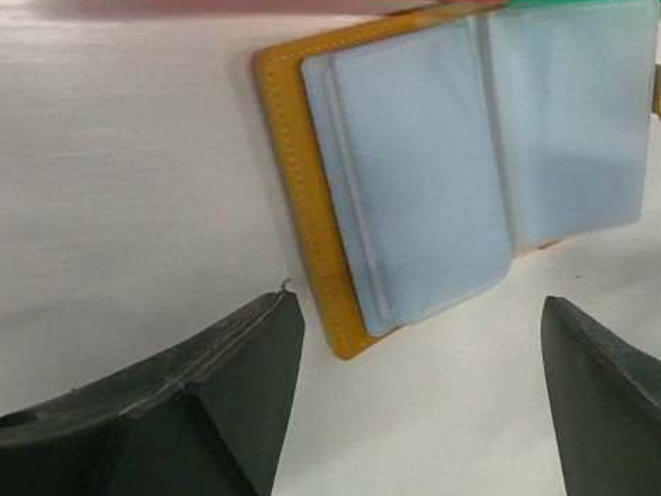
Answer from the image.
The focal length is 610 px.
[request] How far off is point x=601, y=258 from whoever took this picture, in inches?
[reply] It's 10.9 inches away.
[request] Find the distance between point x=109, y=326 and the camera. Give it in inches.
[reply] It's 6.8 inches away.
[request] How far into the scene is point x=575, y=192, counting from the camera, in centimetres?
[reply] Roughly 25.4 centimetres.
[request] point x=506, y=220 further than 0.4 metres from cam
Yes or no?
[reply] No
